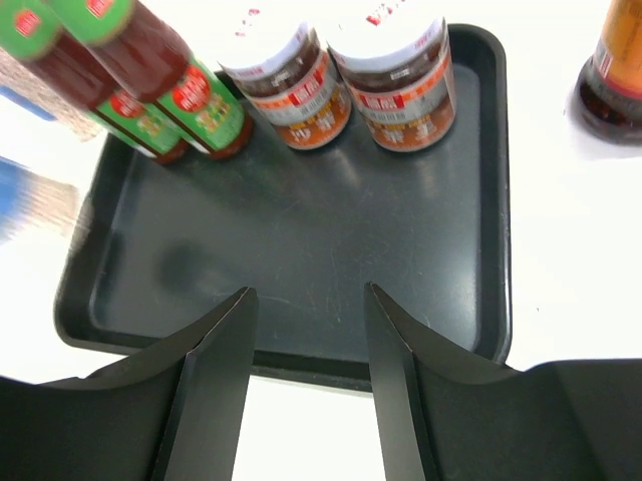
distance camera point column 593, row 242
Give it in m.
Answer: approximately 0.213 metres
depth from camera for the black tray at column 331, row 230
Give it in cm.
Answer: approximately 27.5 centimetres
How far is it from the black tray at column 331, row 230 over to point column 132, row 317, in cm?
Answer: approximately 17.9 centimetres
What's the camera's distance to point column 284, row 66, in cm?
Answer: approximately 22.5 centimetres
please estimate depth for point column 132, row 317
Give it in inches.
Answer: approximately 12.5 inches
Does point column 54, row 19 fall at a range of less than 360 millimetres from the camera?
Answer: yep
